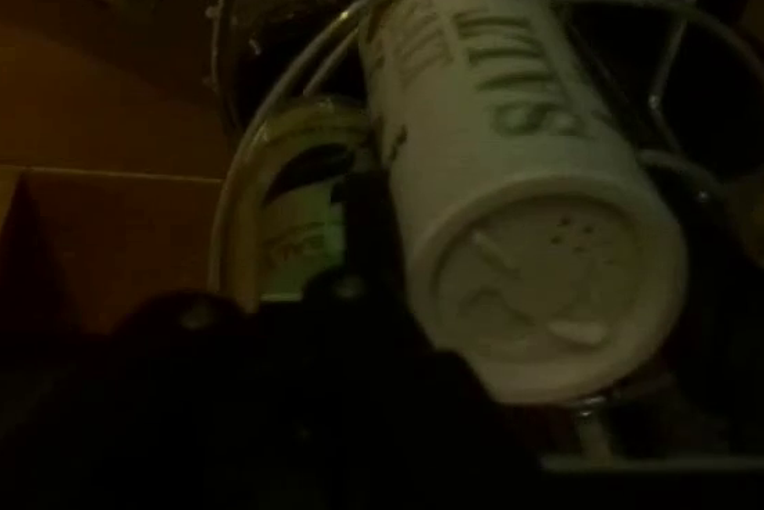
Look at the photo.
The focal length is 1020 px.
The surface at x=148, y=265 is 0 inches above the counter.
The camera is 14 inches above the counter.
